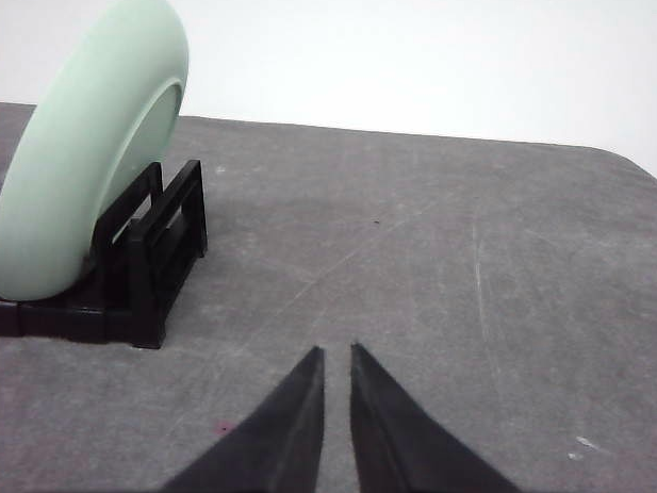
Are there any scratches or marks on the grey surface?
Yes, the grey surface has some faint scratches and marks on it.

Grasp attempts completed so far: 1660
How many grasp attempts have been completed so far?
1660 grasp attempts have been completed so far.

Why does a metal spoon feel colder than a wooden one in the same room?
Metal conducts heat away from your hand faster than wood does.

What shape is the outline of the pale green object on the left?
Rounded, with a curved edge

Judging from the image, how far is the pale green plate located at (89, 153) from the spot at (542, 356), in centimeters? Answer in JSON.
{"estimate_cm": 29}

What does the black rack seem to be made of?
It looks like it could be made of painted wood or plastic.

